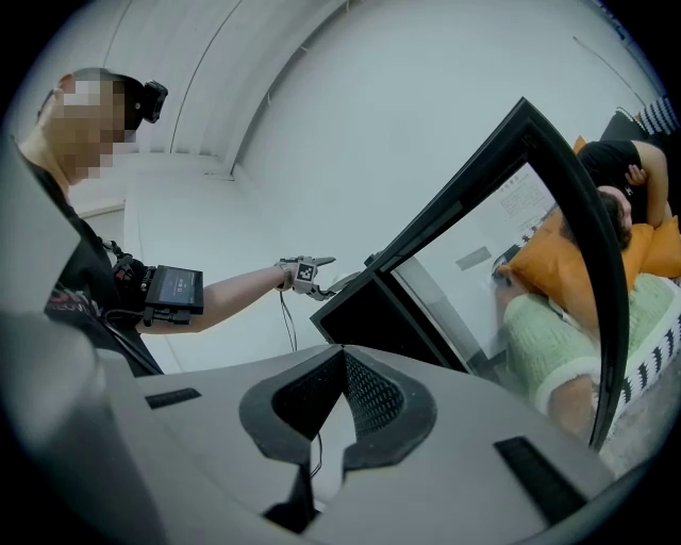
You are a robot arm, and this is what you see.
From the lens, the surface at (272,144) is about 110.7 cm away.
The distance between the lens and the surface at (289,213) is 115.0 cm.
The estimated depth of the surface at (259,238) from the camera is 112.1 cm.
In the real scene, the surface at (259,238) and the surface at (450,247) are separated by 121.7 cm, point to point.
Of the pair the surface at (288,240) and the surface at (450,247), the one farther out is the surface at (288,240).
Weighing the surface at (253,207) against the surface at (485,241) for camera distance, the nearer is the surface at (485,241).
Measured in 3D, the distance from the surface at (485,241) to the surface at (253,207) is 160.9 cm.
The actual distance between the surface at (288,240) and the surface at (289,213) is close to 20.3 cm.
